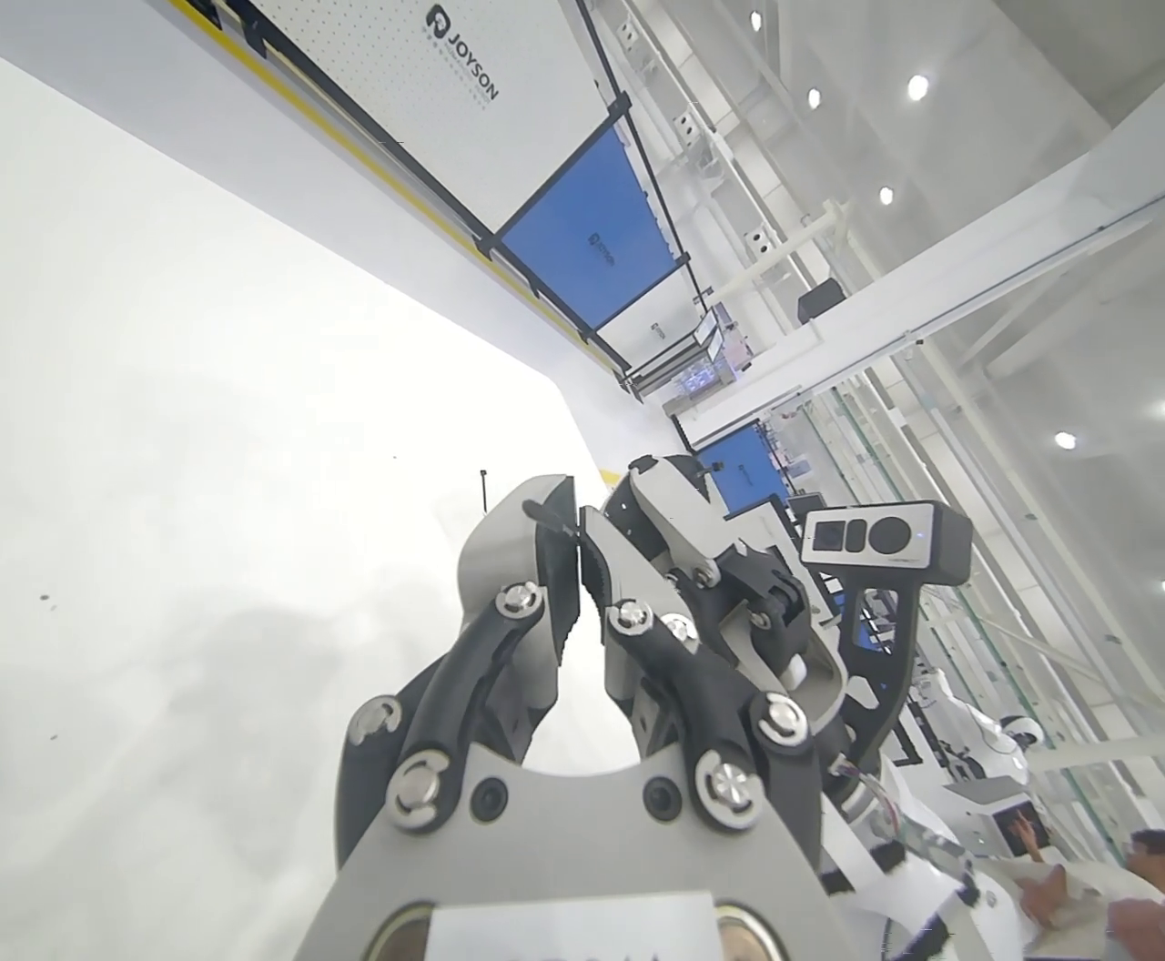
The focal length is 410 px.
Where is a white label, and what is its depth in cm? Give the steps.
Location: (657, 925)
Endpoints: (430, 926), (716, 926)
Span in pixels = 716 - 430 = 286 px
Real span ≈ 3.3 cm
Distance = focal length × real span / span in pixels = 410 × 3.3 / 286 = 4.7 cm
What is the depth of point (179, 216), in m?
0.27
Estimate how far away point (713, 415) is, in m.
3.70
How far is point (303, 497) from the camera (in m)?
0.25
